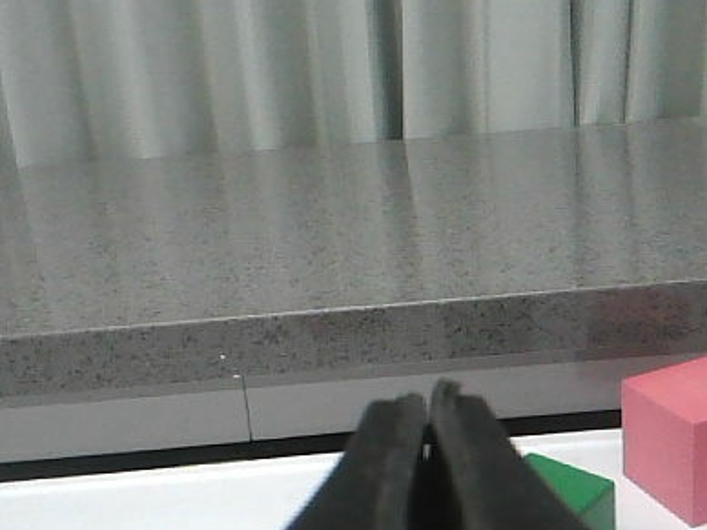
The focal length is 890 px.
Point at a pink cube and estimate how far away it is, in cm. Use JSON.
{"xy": [704, 425], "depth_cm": 45.3}
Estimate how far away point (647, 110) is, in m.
1.128
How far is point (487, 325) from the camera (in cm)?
54.4
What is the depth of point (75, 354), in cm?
54.1
